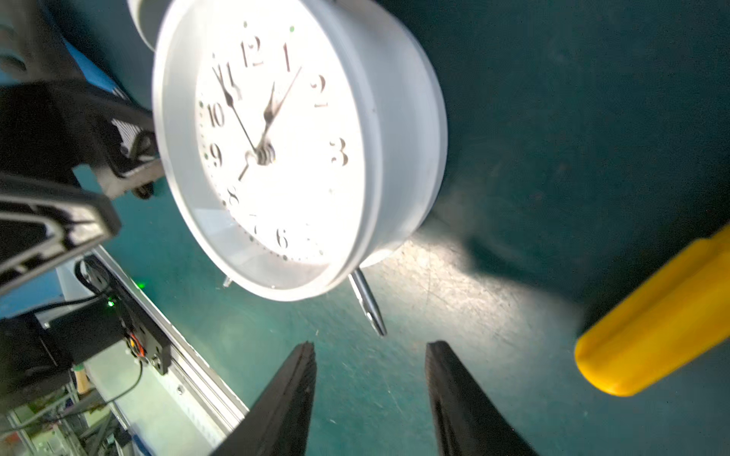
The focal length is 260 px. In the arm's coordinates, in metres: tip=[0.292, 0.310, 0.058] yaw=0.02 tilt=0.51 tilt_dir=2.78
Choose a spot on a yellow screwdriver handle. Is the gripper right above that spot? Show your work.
Yellow screwdriver handle: pixel (651, 328)
Where the gripper would land: (408, 296)
Error right in the picture ~ 0.084 m
Error up in the picture ~ 0.020 m, ignoring height (the point only appears below the landing spot because of the viewpoint)
Picture right, in the arm's axes = (cos(yaw), sin(yaw)) = (cos(0.02), sin(0.02)) = (1.000, 0.020)
Picture up, in the arm's axes = (-sin(yaw), cos(yaw)) = (-0.020, 1.000)
Move = error right * picture right + error up * picture up = 0.084 * (1.000, 0.020) + 0.020 * (-0.020, 1.000) = (0.084, 0.022) m
Target = tip + move = (0.292, 0.310) + (0.084, 0.022) = (0.376, 0.332) m
Distance to move = sqrt(0.084**2 + 0.022**2) = 0.087 m
Lined up (within 0.02 m)? 0.087 >= 0.02, so no
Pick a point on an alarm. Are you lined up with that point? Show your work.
Alarm: pixel (284, 150)
Where the gripper would land: (408, 296)
Error right in the picture ~ -0.032 m
Error up in the picture ~ 0.071 m
Picture right, in the arm's axes = (cos(yaw), sin(yaw)) = (cos(0.02), sin(0.02)) = (1.000, 0.020)
Picture up, in the arm's axes = (-sin(yaw), cos(yaw)) = (-0.020, 1.000)
Move = error right * picture right + error up * picture up = -0.032 * (1.000, 0.020) + 0.071 * (-0.020, 1.000) = (-0.033, 0.070) m
Target = tip + move = (0.292, 0.310) + (-0.033, 0.070) = (0.259, 0.380) m
Distance to move = sqrt((-0.033)**2 + 0.070**2) = 0.077 m
Lined up (within 0.02 m)? 0.077 >= 0.02, so no
